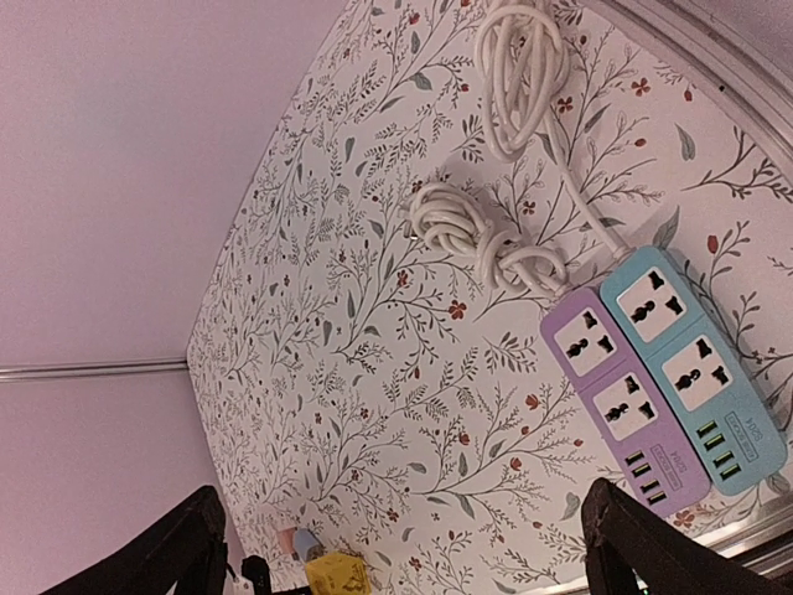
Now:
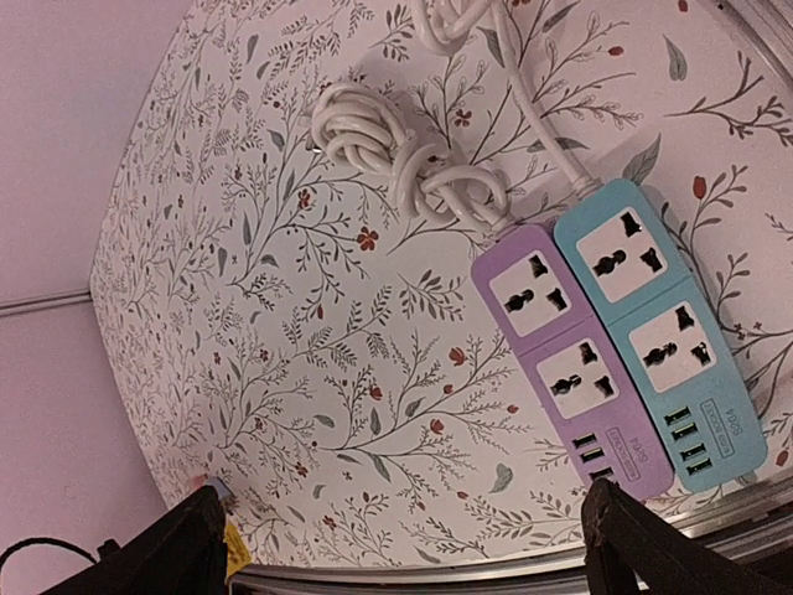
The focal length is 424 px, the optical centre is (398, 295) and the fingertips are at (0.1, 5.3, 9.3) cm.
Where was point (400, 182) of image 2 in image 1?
[483, 262]
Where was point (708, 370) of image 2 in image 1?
[727, 387]
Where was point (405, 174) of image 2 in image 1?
[487, 255]
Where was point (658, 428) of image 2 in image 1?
[692, 441]
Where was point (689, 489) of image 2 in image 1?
[724, 493]
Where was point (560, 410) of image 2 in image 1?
[613, 434]
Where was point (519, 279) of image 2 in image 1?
[576, 331]
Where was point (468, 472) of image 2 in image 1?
[543, 503]
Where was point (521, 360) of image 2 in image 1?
[581, 396]
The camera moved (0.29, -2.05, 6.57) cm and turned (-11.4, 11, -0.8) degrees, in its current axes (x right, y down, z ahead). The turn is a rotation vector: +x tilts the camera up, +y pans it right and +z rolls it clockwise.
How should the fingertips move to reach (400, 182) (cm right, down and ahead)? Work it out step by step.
Match in image 1: (483, 262)
Lens distortion: small
With the camera's turn undone = (483, 262) rotated by (11.4, -11, 0.8) degrees = (403, 177)
Shift in y = 177 − 182 = -5 px, too small to triangulate
Estimated depth ≈ 21.4 cm
Right of the camera = (x − centre x) × depth / focal length = (400 − 398) × 21.4 / 424 = 0.1 cm
Down from the camera = (y − centre y) × depth / focal length = (182 − 295) × 21.4 / 424 = -5.7 cm
From the fingertips = (right, down, depth) − fingertips = (0.1, -5.7, 21.4) − (0.1, 5.3, 9.3) = (0.0, -11.0, 12.1) cm
If I closed now, would that point be between the fingertips? no
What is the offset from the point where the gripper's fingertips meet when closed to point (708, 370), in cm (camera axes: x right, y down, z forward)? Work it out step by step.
Match in image 1: (727, 387)
Lens distortion: too large to triangulate
Estimated depth ≈ 15.5 cm
Right of the camera ≈ 14.1 cm
Down from the camera ≈ 3.4 cm
From the fingertips = (right, down, depth) − fingertips = (14.1, 3.4, 15.5) − (0.1, 5.3, 9.3) = (14.0, -1.9, 6.2) cm
If I closed now, would that point be between the fingertips? no
